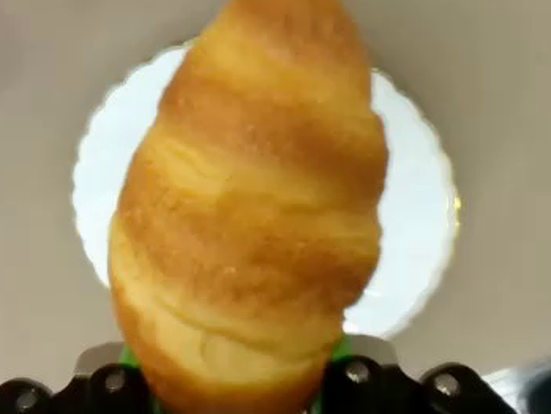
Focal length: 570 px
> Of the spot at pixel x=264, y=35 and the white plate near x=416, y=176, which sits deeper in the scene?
The white plate near x=416, y=176 lies farther out.
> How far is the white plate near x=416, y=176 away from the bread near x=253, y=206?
They're about 22.4 cm apart.
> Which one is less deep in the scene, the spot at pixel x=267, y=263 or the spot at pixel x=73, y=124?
Pretty sure it's the spot at pixel x=267, y=263.
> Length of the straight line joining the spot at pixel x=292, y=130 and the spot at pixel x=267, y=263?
I'd say 2.2 cm.
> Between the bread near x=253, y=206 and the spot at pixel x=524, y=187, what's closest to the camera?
Going with the bread near x=253, y=206.
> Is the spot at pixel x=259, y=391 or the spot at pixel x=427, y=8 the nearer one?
The spot at pixel x=259, y=391 is nearer.
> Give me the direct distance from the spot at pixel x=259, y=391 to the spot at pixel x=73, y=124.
I'd say 26.5 cm.
